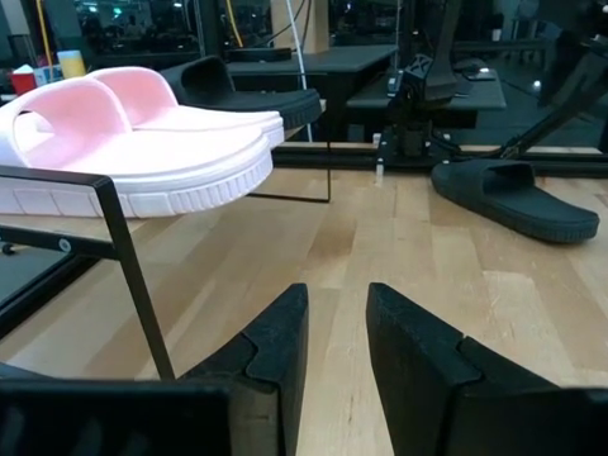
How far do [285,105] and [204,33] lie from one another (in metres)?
0.943

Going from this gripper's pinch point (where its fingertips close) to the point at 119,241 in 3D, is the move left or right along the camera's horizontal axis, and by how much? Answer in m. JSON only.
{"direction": "left", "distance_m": 0.105}

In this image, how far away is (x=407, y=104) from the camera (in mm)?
655

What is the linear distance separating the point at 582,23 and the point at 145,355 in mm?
519

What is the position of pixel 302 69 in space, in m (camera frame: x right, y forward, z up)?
(-0.005, 1.013, 0.391)

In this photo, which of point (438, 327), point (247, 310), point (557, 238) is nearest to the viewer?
point (438, 327)

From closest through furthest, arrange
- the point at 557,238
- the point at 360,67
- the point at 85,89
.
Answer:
the point at 85,89
the point at 557,238
the point at 360,67

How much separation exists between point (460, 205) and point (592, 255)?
17.0 centimetres

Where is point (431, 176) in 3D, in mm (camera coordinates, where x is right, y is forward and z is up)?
(196, 634, 79)

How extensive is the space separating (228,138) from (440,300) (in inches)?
10.16

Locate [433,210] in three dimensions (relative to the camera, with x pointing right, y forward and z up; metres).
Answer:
(0.178, 0.567, 0.023)

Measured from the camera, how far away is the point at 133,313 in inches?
15.53

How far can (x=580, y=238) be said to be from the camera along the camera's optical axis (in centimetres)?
45.4

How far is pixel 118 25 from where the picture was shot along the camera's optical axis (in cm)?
310.4

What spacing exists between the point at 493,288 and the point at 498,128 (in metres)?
0.603

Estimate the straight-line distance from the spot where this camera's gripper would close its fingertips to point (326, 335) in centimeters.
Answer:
25.7

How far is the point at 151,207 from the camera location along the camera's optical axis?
22.5 centimetres

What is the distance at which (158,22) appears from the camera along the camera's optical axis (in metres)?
3.110

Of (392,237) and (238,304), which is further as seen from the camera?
(392,237)

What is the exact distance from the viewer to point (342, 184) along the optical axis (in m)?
0.675

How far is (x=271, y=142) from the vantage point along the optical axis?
315 millimetres

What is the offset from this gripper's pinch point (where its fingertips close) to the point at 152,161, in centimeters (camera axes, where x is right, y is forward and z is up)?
(-9.5, 12.3, 5.8)

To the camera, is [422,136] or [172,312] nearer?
[172,312]

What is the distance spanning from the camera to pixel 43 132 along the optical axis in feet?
0.883

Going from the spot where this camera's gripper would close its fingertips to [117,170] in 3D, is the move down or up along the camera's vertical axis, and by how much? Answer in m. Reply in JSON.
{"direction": "up", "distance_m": 0.053}

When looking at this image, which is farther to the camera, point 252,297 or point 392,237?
point 392,237

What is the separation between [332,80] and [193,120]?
751 mm
